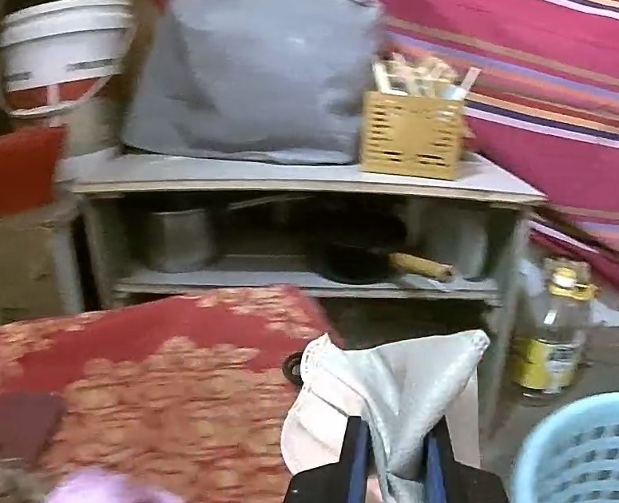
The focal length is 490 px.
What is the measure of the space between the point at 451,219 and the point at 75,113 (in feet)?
2.525

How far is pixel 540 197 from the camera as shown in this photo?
73.7 centimetres

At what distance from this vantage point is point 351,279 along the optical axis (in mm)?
867

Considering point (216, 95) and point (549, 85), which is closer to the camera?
point (216, 95)

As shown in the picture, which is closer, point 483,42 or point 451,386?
point 451,386

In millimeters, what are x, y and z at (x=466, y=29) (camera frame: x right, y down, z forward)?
(324, -503, 980)

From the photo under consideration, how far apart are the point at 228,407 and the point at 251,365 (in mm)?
55

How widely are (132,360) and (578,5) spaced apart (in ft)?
3.899

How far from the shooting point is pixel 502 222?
2.647 feet

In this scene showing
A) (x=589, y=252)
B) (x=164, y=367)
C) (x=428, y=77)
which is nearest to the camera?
(x=164, y=367)

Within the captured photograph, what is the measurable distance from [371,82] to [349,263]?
12.43 inches

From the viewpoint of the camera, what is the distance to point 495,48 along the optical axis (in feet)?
3.255

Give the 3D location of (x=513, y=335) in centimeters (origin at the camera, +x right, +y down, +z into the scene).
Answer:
(49.5, 20.1, 111.6)

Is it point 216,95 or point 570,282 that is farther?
point 570,282

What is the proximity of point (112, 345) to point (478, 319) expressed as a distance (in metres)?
0.744

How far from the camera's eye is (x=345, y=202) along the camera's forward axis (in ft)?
3.349

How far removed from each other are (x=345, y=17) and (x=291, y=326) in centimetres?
55.6

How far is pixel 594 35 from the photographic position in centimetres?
97.7

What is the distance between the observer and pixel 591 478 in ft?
1.073

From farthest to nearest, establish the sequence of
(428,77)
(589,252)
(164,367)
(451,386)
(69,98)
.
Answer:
(589,252) > (69,98) > (428,77) > (164,367) > (451,386)

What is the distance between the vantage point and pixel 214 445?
306mm

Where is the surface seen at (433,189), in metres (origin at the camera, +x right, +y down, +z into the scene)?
(0.187, -0.097, 0.740)

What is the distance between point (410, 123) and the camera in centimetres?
75.5
